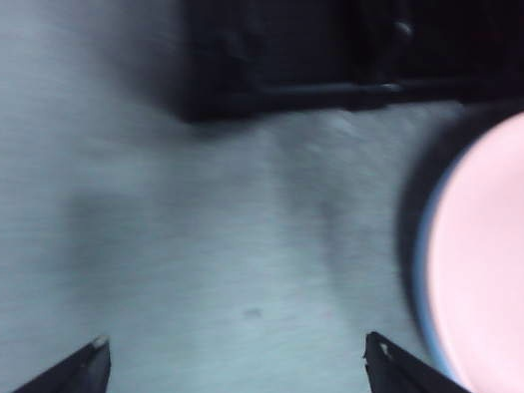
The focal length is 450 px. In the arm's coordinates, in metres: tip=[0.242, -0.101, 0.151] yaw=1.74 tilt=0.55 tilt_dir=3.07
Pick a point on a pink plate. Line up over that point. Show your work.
Pink plate: pixel (489, 234)
Going straight down, the gripper lands at: (206, 334)
Error right in the image: about 0.175 m
Error up in the image: about 0.059 m
Image right, in the arm's axes = (cos(yaw), sin(yaw)) = (cos(1.74), sin(1.74)) = (-0.168, 0.986)
Image up, in the arm's axes = (-sin(yaw), cos(yaw)) = (-0.986, -0.168)
Move = error right * image right + error up * image up = 0.175 * (-0.168, 0.986) + 0.059 * (-0.986, -0.168) = (-0.088, 0.163) m
Target = tip + move = (0.242, -0.101) + (-0.088, 0.163) = (0.154, 0.062) m
Length of the move = sqrt((-0.088)^2 + 0.163^2) = 0.185 m
Already lined up (within 0.02 m)? 0.185 >= 0.02, so no
